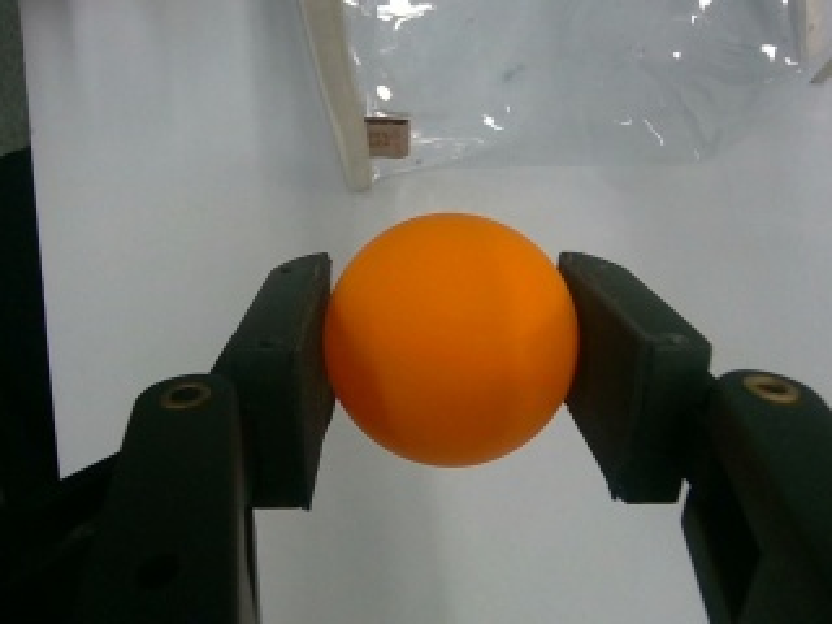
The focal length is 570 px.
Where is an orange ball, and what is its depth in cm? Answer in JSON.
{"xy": [448, 318], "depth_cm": 8.9}
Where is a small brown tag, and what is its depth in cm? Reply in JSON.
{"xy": [388, 128], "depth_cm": 22.1}
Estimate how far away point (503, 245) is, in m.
0.097
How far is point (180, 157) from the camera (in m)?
0.284
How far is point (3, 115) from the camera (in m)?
1.013
